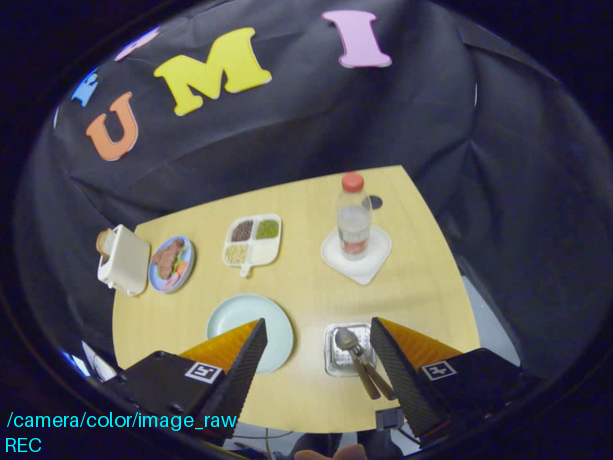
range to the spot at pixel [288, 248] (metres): 0.495
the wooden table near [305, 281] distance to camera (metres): 0.427
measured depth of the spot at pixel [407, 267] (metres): 0.392
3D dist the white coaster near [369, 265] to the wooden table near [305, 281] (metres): 0.141
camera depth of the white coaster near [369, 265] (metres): 0.410
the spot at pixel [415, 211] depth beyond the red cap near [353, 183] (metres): 0.211
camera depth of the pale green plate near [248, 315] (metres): 0.390
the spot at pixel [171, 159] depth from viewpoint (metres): 0.598
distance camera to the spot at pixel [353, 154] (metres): 0.706
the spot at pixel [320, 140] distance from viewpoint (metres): 0.651
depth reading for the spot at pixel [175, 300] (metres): 0.456
